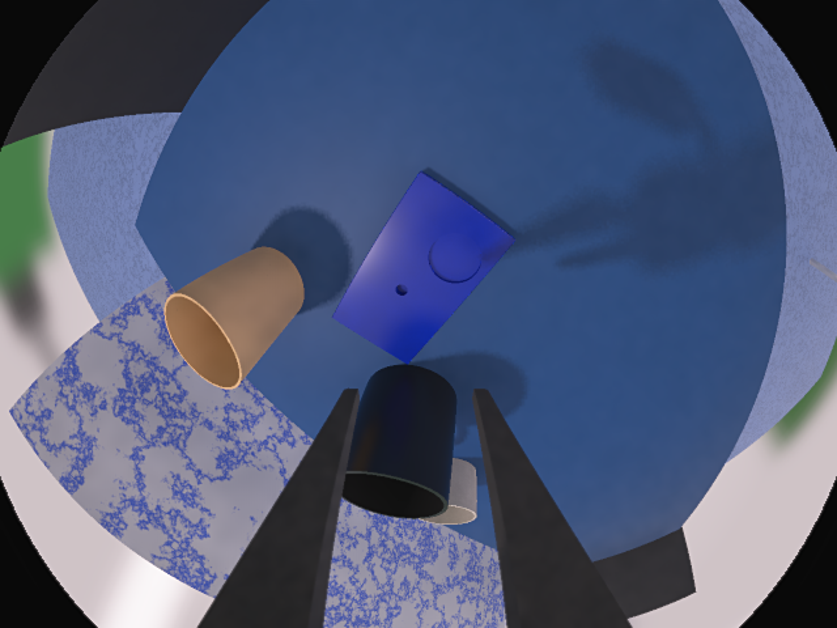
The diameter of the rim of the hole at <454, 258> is 34mm.
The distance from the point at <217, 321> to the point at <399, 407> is 134mm.
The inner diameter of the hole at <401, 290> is 9mm.
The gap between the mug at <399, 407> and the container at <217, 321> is 84mm.
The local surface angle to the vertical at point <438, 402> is 0°.
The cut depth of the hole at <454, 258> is 3mm.
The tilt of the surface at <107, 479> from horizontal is 90°.
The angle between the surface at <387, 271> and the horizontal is 0°.
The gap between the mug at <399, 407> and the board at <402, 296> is 7mm.
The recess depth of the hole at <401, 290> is 5mm.
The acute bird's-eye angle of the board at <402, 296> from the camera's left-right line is 57°.
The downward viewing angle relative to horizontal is 59°.
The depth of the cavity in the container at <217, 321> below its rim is 88mm.
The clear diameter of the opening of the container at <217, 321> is 71mm.
